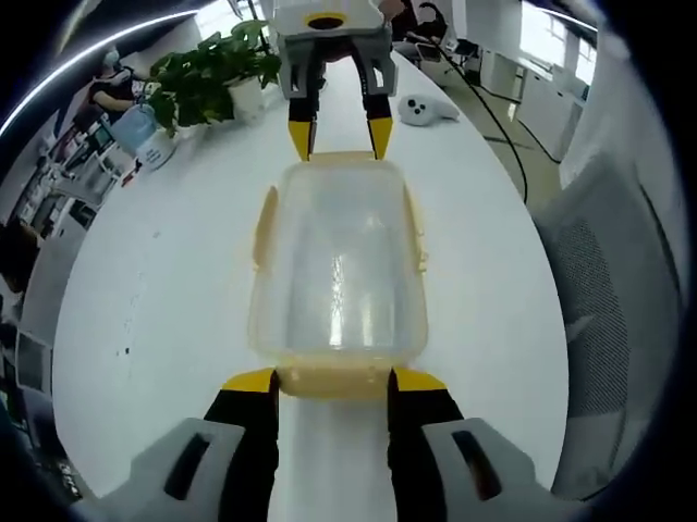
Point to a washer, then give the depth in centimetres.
This image doesn't seem to have a washer in it.
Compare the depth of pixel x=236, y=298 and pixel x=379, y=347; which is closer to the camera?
pixel x=379, y=347
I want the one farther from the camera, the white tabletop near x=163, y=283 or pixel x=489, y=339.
the white tabletop near x=163, y=283
